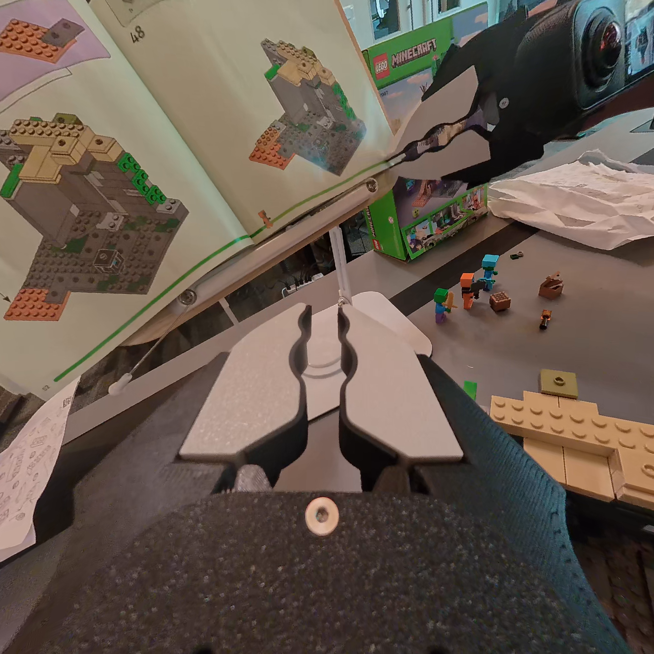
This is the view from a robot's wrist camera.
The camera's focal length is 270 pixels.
* **the instruction booklet @ (198, 117) z distance from camera (cm):** 19.9
* **spatial distance the green set box @ (424, 219) to the tan lego build @ (573, 435) (cm):** 37.3
* **point-to-point distance the metal bar @ (293, 236)–the white stand @ (396, 318) (cm):** 19.2
* **the tan lego build @ (573, 435) z distance from camera (cm):** 13.1
